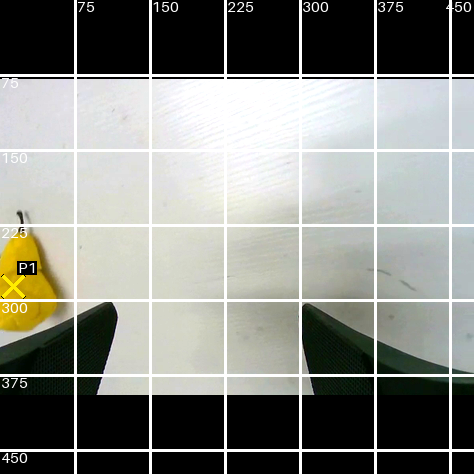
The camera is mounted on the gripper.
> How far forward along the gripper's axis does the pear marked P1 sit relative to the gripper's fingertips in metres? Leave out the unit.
0.075
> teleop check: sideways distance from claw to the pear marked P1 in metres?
left by 0.171
